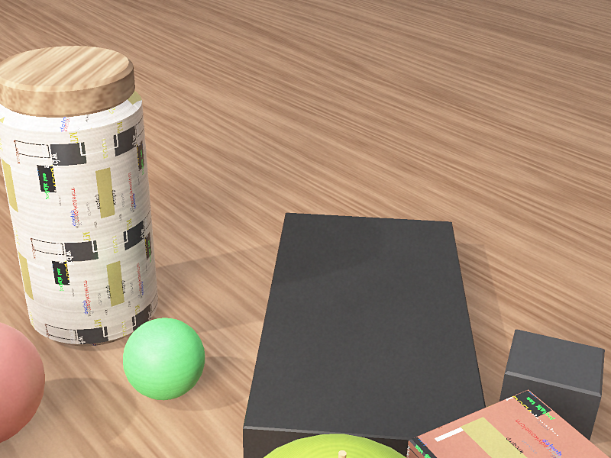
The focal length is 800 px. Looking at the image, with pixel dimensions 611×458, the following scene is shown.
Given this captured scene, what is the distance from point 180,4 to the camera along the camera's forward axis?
107.8cm

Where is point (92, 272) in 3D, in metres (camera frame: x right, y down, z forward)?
(-0.107, 0.022, 0.402)

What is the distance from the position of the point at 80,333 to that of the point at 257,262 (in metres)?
0.130

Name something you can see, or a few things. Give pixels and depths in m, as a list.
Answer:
- ball (163, 359): 0.372 m
- box (362, 334): 0.407 m
- block (557, 376): 0.371 m
- jar (79, 191): 0.379 m

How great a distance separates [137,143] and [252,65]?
1.583 feet

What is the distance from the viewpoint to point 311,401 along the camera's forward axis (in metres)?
0.363

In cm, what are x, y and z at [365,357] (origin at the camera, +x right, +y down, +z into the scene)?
(2.9, 6.3, 39.1)

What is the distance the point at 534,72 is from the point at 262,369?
59.7cm

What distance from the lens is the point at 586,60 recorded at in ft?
2.954

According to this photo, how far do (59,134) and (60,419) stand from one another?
0.135 m

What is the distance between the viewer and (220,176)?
2.023ft

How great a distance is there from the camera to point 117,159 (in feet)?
1.257

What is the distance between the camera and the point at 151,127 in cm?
70.0

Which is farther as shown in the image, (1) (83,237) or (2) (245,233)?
(2) (245,233)

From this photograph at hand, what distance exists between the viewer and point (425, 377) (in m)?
0.379

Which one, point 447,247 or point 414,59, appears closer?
point 447,247

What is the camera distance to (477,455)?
30.1cm

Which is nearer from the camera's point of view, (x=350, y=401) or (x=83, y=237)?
(x=350, y=401)
